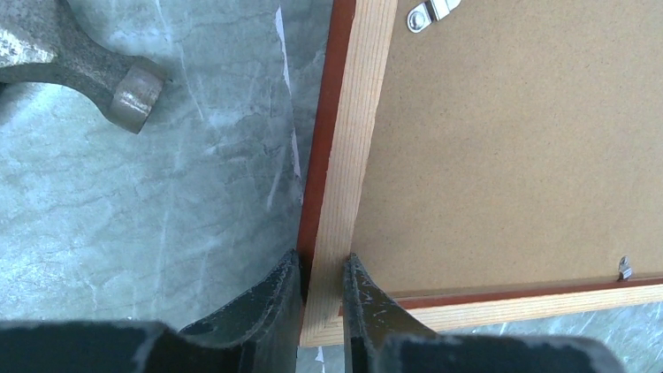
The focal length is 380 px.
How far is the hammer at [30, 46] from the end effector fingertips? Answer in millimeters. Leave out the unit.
106

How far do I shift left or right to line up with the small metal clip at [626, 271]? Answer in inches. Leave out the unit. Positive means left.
-7.5

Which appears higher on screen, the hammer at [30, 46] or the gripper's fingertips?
the hammer at [30, 46]

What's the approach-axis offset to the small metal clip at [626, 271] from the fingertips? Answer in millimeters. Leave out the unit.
46

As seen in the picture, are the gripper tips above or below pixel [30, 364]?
above

